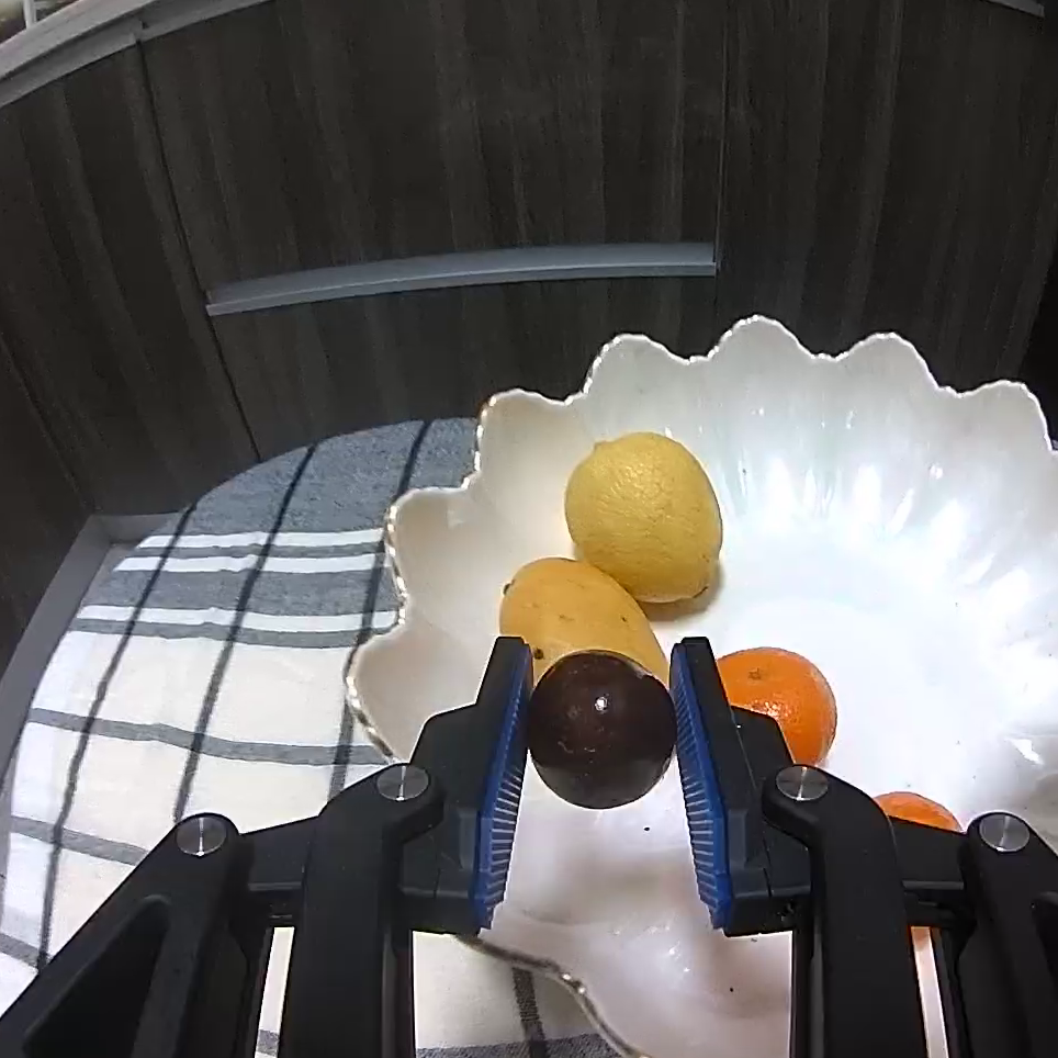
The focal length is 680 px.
teleop here, will the lemon fit between the pads at 4.6 inches open? Reply YES or NO.

YES

Tell me which of the yellow mango and the dark purple passion fruit sits nearer to the lens. Answer in a sentence.

I'd say the dark purple passion fruit.

Determine the distance from the checked cloth seen at (x=192, y=685) to the yellow mango seen at (x=576, y=614). (in inches) No need to be exact. Answer in a sentence.

I'd say 7 inches.

Hey, which is nearer the camera, the white scalloped bowl or the lemon? Tell me briefly.

the lemon

